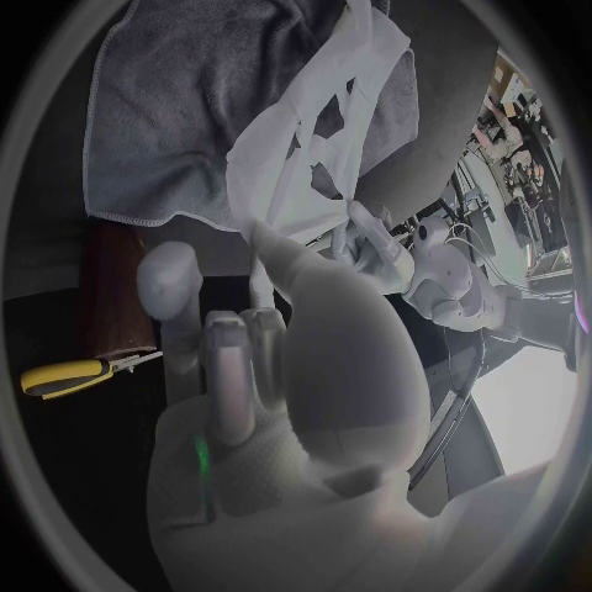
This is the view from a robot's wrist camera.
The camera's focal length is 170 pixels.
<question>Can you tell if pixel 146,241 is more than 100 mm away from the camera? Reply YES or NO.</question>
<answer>YES.</answer>
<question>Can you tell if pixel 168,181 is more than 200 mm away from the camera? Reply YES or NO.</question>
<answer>NO.</answer>
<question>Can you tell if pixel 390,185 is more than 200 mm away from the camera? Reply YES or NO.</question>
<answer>YES.</answer>
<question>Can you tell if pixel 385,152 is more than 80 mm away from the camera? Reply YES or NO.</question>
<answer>YES.</answer>
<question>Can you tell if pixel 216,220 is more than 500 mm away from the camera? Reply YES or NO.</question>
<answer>NO.</answer>
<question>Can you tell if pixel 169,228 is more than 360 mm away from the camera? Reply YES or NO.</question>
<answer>NO.</answer>
